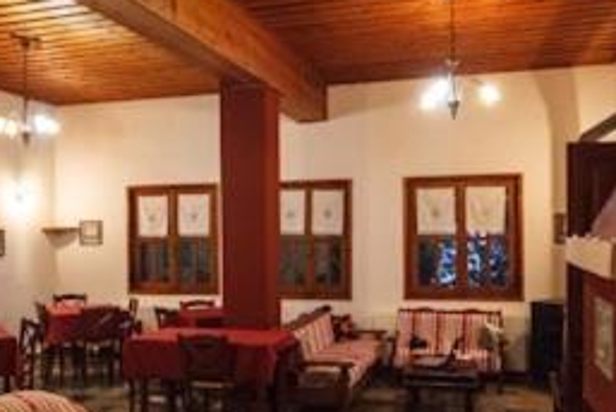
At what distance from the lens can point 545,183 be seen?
7.58 m

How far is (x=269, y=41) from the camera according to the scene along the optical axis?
609 cm

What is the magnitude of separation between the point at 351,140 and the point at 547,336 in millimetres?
3085

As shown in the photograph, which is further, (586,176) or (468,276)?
(468,276)

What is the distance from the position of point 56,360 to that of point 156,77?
358 centimetres

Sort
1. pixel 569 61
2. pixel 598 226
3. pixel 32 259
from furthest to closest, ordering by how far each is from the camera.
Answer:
pixel 32 259 > pixel 569 61 > pixel 598 226

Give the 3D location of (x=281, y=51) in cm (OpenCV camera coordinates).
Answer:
(-26, -142, 645)

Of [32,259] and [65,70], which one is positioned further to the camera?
[32,259]

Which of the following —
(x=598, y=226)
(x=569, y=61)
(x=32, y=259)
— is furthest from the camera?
(x=32, y=259)

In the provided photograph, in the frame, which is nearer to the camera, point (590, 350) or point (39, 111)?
point (590, 350)

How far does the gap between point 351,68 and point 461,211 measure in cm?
203

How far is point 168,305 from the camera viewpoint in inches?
342

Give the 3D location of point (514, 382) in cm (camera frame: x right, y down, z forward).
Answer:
(220, 192, 737)

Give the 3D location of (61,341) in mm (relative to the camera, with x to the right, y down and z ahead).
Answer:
(-2675, 1473, 7160)

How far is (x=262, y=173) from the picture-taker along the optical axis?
620cm

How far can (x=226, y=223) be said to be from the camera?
20.6ft

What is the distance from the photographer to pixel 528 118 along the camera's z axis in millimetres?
7628

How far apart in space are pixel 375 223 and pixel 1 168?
14.9 ft

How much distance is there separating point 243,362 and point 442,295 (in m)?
3.13

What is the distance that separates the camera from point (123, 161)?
29.3 feet

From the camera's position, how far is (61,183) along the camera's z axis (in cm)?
910

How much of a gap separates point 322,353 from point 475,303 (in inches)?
79.4

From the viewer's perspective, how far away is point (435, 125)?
26.0 ft
